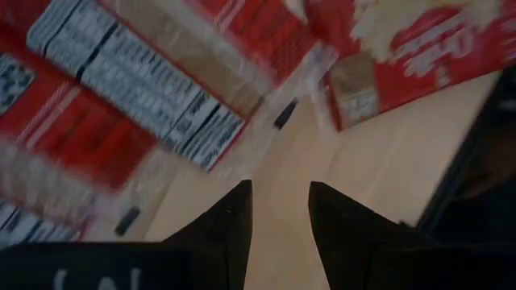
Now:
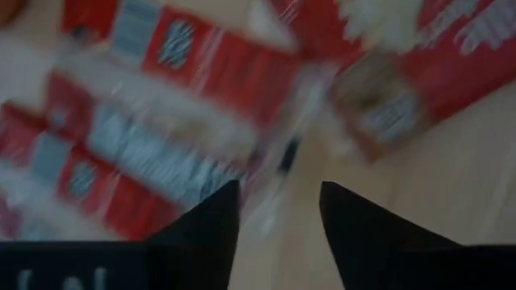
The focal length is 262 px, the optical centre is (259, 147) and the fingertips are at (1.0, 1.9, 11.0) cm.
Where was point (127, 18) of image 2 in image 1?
out of view
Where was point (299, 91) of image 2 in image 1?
[307, 60]
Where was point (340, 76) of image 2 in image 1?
[338, 62]
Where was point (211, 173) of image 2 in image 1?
[211, 116]
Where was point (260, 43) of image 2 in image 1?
[290, 9]
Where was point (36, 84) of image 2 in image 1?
out of view
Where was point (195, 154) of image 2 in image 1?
[197, 91]
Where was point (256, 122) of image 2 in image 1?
[270, 78]
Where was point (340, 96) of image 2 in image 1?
[332, 77]
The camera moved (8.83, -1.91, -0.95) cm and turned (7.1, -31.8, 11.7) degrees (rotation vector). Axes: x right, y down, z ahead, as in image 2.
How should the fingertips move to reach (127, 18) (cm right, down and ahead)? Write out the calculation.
Match in image 1: out of view, so can't triangulate
Estimated depth ≈ 16.8 cm
Right of the camera ≈ -8.6 cm
Down from the camera ≈ -8.4 cm
From the fingertips = (right, down, depth) - fingertips = (-8.6, -8.4, 16.8) - (1.0, 1.9, 11.0) = (-9.6, -10.3, 5.8) cm
If I closed now, would that point be between the fingertips? no
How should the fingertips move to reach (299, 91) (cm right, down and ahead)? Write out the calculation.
Match in image 1: (307, 60)
Lens distortion: small
Without the rotation = (307, 60) rotated by (-7.1, 31.8, -11.7) degrees = (465, 49)
Disparity in x = 465 - 299 = 166 px
Pixels from centre = 465 - 259 = 206 px
Depth = (focal length · move right - pixels from centre · move ahead) / disparity = (262 · 8.83 - 206 · (-0.95)) / 166 = (2313.46 - (-195.7)) / 166 = 2509.16 / 166 = 15.1 cm
Right of the camera = (x - centre x) · depth / focal length = (299 - 259) · 15.1 / 262 = 2.3 cm
Down from the camera = (y - centre y) · depth / focal length = (91 - 147) · 15.1 / 262 = -3.2 cm
From the fingertips = (right, down, depth) - fingertips = (2.3, -3.2, 15.1) - (1.0, 1.9, 11.0) = (1.3, -5.1, 4.1) cm
If I closed now, would that point be between the fingertips? no
